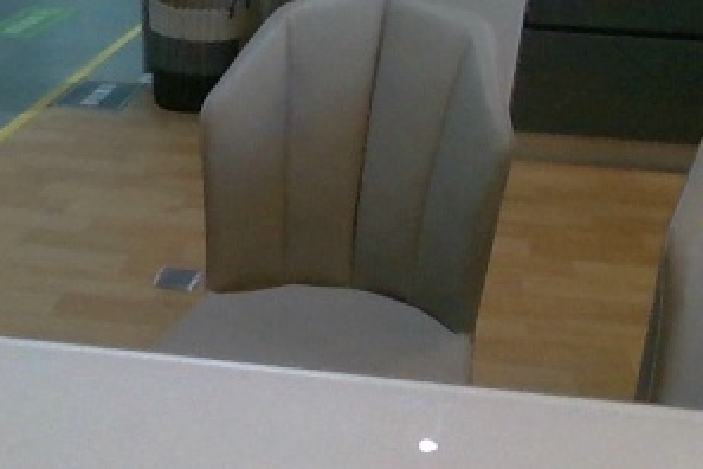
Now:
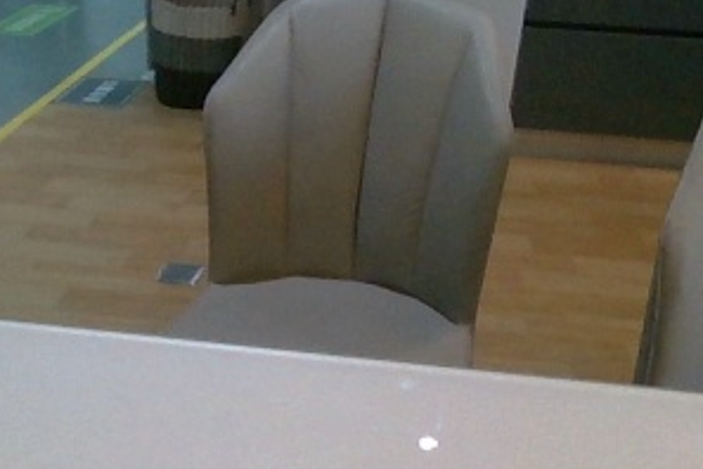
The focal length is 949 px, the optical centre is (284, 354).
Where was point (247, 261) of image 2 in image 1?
[244, 269]
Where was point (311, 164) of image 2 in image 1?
[309, 171]
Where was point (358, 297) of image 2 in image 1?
[357, 305]
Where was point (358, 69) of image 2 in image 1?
[357, 75]
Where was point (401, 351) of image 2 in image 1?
[400, 361]
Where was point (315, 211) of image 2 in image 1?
[314, 219]
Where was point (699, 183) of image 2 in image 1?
out of view
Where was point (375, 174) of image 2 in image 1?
[373, 180]
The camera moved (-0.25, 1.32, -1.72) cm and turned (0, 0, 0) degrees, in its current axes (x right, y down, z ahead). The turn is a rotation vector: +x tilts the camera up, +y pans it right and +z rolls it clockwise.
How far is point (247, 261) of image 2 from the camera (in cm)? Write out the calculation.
Match in image 1: (244, 269)
Lens distortion: small
With the camera's turn undone = (244, 269) rotated by (0, 0, 0) degrees = (244, 269)
Disparity in y = 269 − 261 = 8 px, too small to triangulate
Estimated depth ≈ 157.6 cm
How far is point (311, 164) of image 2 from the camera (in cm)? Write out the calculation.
Match in image 1: (309, 171)
Lens distortion: small
With the camera's turn undone = (309, 171) rotated by (0, 0, 0) degrees = (309, 171)
Disparity in y = 171 − 164 = 7 px, too small to triangulate
Estimated depth ≈ 152.4 cm
